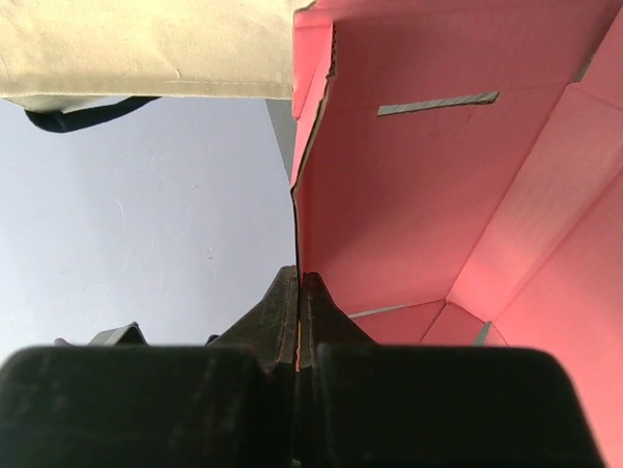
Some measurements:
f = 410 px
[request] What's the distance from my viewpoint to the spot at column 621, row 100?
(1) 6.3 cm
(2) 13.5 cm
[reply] 2
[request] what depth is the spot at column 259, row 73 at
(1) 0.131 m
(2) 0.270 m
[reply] 2
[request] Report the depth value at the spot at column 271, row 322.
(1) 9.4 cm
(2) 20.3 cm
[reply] 1
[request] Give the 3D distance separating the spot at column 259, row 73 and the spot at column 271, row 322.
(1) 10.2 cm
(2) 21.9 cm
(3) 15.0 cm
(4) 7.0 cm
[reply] 2
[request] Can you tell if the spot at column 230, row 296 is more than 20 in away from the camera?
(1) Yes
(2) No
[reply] 1
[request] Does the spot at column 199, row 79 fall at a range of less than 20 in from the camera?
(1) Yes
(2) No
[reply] 1
